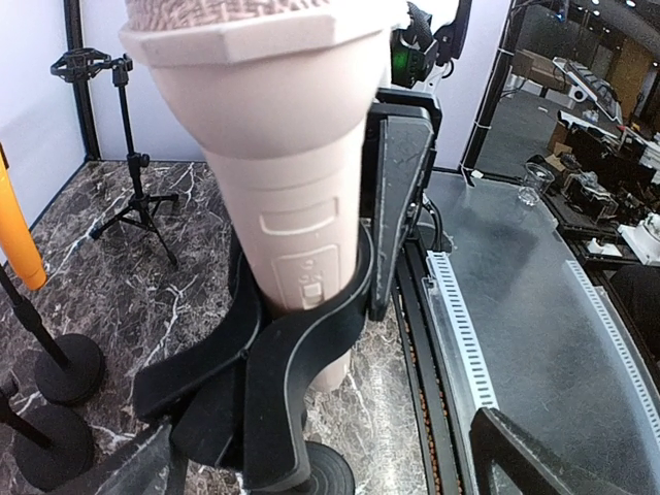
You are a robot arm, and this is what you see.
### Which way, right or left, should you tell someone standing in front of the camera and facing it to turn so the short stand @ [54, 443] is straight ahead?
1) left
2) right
2

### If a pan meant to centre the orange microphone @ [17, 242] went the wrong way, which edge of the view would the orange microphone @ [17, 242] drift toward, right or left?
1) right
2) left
2

